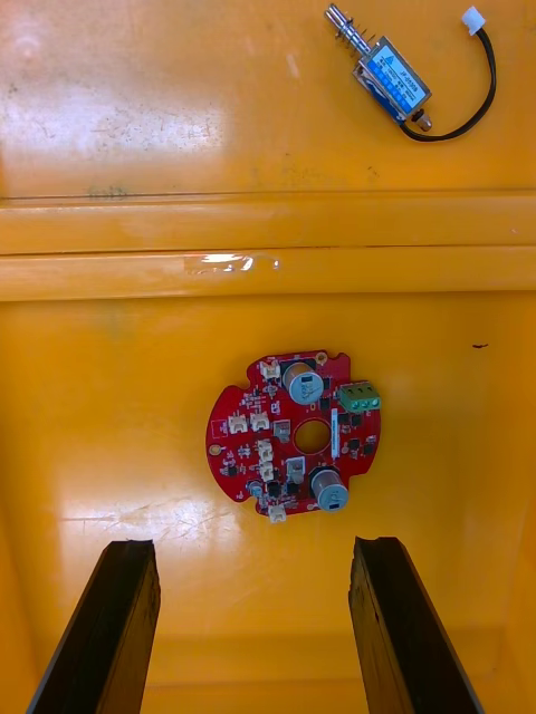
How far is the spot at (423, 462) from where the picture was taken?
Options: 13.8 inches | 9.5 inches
9.5 inches
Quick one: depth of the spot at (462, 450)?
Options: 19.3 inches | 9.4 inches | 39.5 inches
9.4 inches
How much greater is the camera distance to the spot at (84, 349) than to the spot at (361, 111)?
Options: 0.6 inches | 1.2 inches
1.2 inches
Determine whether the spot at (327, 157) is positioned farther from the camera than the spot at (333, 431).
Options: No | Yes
No
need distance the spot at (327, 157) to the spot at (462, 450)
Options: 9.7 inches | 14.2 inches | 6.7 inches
6.7 inches
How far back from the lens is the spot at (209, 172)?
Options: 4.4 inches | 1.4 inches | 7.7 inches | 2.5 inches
7.7 inches
